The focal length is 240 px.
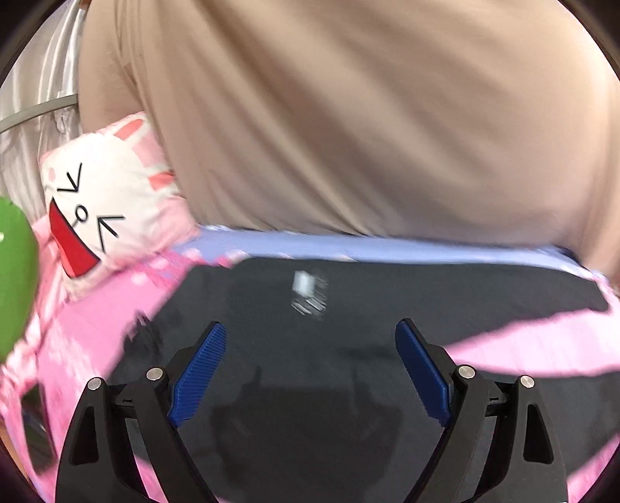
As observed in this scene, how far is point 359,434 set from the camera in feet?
0.53

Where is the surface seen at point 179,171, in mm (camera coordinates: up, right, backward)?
(193, -287, -441)

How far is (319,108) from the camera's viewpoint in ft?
0.92

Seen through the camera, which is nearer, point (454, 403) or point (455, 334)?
point (454, 403)

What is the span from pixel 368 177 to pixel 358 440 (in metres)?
0.34

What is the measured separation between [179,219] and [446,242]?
0.56m

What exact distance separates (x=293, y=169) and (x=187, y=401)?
1.220 ft

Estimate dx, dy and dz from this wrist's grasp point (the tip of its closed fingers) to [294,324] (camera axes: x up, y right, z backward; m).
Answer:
(-0.041, -0.020, -0.145)

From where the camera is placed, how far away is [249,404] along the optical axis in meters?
0.18

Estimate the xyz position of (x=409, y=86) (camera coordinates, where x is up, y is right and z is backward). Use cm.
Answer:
(22.1, 12.5, -22.7)

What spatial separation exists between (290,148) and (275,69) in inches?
5.23

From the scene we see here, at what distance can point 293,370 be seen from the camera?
0.21m

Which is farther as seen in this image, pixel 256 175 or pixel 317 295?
pixel 256 175

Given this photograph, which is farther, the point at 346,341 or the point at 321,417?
the point at 346,341

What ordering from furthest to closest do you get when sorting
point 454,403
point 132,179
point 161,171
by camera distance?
point 161,171, point 132,179, point 454,403

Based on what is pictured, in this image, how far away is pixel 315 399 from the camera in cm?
19.0

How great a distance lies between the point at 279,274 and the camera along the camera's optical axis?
1.176 ft

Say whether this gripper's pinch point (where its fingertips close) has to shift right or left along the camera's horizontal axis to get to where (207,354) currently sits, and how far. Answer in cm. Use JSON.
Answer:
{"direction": "left", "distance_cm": 4.4}

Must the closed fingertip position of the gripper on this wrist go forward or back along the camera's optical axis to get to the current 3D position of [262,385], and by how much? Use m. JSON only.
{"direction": "forward", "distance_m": 0.069}

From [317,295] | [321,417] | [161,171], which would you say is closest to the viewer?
[321,417]

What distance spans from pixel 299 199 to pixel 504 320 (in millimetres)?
390

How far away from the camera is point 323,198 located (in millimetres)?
409

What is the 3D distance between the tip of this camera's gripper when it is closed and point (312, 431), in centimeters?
11.5

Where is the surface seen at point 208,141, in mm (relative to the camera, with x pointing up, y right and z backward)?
(217, -188, -372)

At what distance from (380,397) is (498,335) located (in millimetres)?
194

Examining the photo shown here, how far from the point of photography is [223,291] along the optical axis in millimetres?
323

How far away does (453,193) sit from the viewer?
0.32 metres
